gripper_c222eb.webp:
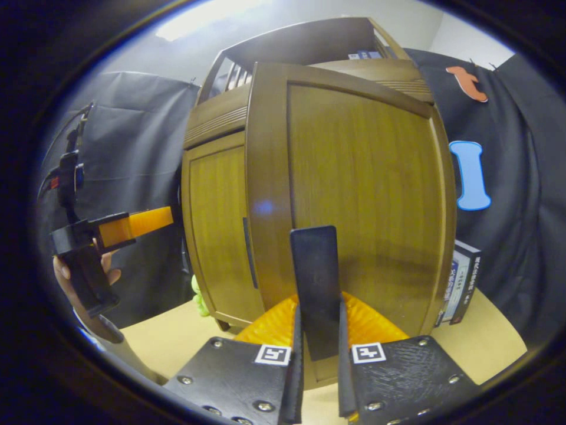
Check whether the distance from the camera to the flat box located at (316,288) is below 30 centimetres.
yes
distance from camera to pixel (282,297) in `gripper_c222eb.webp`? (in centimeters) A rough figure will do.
approximately 14 centimetres
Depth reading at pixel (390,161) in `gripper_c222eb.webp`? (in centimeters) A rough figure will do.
approximately 16 centimetres
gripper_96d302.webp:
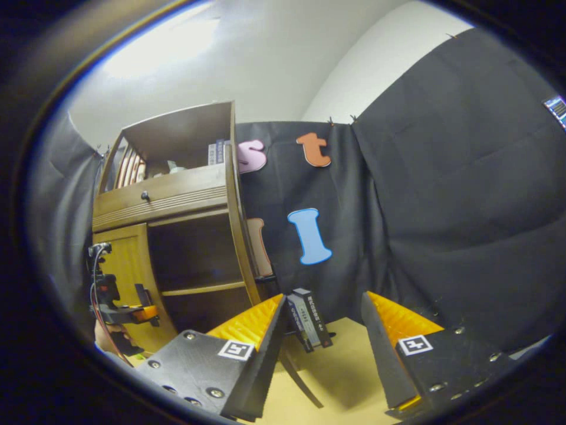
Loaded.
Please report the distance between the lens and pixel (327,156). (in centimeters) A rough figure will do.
approximately 114 centimetres
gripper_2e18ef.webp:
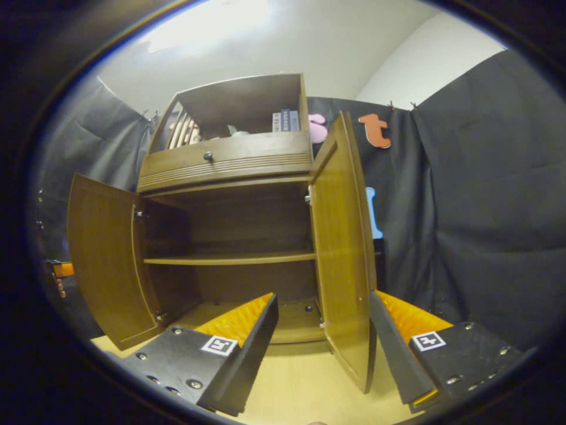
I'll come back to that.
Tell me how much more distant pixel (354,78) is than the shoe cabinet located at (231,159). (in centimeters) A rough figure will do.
approximately 136 centimetres
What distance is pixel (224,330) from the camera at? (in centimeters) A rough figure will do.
approximately 9 centimetres
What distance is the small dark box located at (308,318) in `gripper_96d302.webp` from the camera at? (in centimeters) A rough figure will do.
approximately 53 centimetres
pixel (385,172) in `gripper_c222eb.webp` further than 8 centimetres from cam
yes
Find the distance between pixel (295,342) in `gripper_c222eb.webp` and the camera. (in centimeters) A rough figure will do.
approximately 8 centimetres
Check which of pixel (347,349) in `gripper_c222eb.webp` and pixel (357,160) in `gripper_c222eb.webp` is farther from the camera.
pixel (357,160) in `gripper_c222eb.webp`
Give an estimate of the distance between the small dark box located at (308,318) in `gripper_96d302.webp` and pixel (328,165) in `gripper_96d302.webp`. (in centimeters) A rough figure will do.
approximately 96 centimetres
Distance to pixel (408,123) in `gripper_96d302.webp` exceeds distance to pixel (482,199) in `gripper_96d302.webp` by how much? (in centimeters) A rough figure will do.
approximately 32 centimetres
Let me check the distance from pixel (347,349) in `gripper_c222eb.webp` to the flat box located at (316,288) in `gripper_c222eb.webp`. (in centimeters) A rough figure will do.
approximately 6 centimetres
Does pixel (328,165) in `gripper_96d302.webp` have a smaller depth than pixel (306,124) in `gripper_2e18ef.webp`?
no
